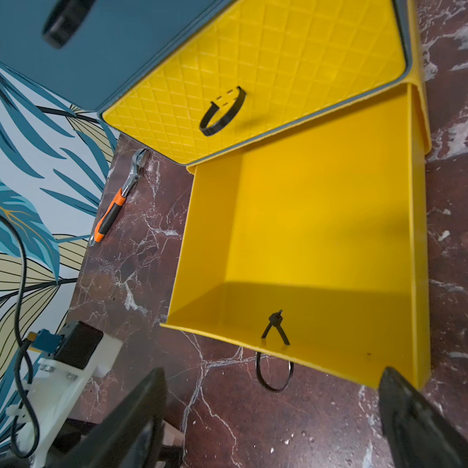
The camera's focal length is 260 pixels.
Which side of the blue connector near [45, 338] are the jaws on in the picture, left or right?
right
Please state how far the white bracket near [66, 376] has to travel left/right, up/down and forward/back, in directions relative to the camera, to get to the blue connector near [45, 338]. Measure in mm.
23 mm to the left, 26 mm up and 7 mm forward
